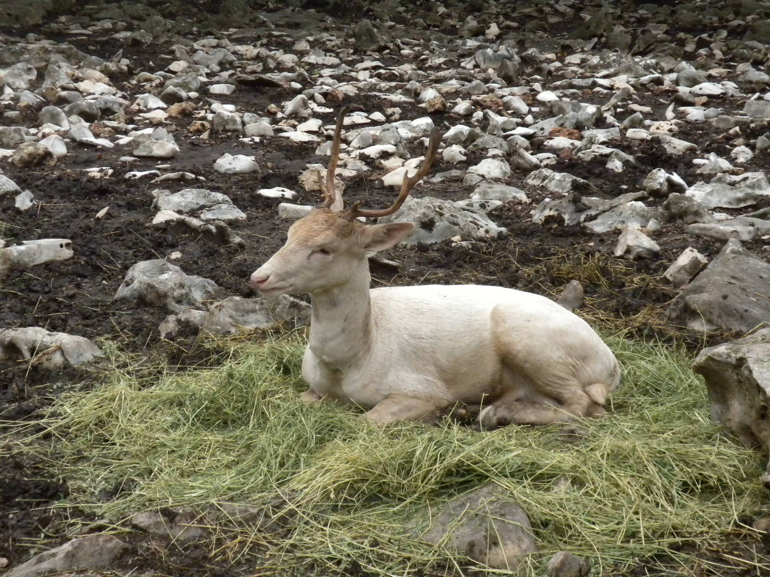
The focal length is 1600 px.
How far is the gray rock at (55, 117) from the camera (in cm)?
994.6
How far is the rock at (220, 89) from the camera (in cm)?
1219.7
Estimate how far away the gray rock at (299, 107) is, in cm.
961.6
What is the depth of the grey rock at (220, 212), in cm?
723.5
